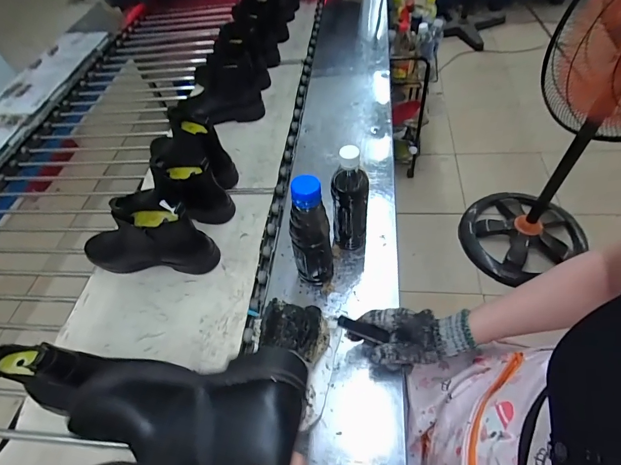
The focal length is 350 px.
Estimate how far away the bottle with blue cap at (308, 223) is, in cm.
53.9
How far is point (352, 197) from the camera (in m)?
0.549
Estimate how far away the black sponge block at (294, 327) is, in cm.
52.1
